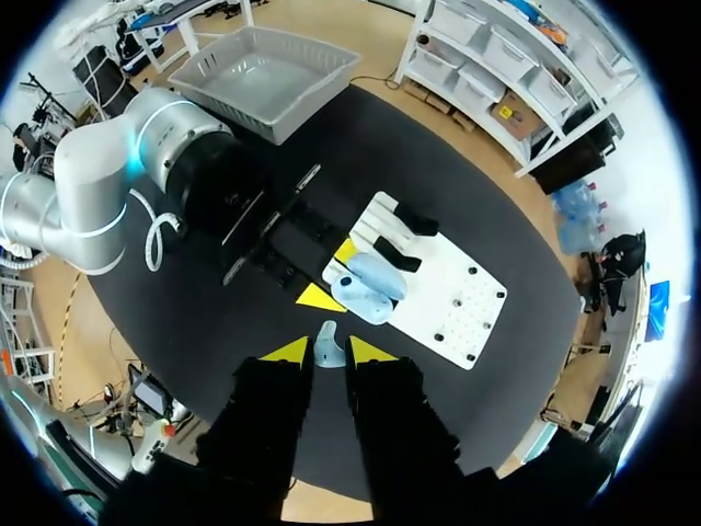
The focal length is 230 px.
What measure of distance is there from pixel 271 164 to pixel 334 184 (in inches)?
4.29

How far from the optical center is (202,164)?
112 millimetres

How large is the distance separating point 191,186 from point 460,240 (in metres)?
0.374

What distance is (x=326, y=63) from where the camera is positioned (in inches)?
13.92

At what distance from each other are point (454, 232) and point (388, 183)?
13.6cm

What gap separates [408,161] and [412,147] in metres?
0.036

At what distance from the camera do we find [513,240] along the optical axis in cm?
35.7

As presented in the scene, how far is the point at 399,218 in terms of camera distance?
1.035 feet

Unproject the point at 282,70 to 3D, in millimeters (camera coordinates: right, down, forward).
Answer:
(-122, -413, 384)

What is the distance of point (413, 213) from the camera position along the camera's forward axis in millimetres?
310

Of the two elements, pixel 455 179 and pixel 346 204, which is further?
pixel 455 179

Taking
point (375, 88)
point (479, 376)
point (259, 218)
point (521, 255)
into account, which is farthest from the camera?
point (375, 88)

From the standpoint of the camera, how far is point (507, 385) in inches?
12.29

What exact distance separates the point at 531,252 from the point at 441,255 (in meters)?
0.247

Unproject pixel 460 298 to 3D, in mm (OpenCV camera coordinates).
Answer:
(195, 68, 325)

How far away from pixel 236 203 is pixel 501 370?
48.8 cm

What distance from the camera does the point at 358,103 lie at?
0.377m

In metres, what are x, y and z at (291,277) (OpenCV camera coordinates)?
(-0.035, 0.017, 0.180)

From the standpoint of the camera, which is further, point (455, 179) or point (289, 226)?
point (455, 179)

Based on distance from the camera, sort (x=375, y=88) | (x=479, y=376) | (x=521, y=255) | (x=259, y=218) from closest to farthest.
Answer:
(x=259, y=218)
(x=479, y=376)
(x=521, y=255)
(x=375, y=88)

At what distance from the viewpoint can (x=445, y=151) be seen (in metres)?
0.374

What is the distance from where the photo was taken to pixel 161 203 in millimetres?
315

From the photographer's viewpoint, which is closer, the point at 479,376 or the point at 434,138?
the point at 479,376
